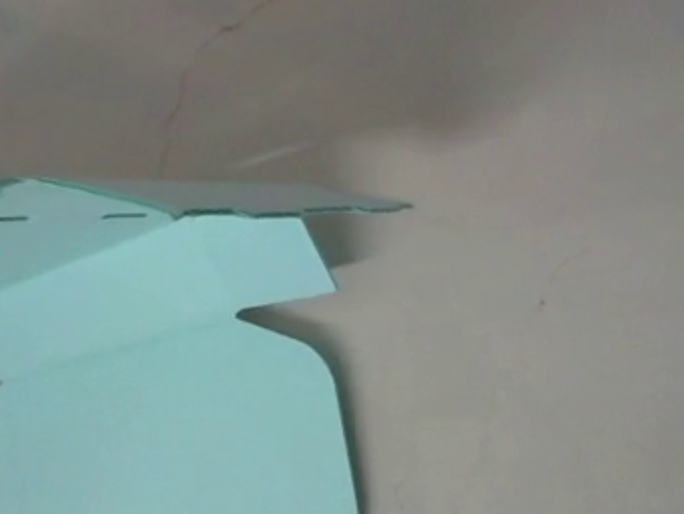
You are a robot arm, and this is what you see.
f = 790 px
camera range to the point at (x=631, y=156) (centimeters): 21
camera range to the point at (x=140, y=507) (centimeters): 30
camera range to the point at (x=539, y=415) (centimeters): 22
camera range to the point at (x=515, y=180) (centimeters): 23
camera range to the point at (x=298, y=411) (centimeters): 26
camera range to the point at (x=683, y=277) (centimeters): 20
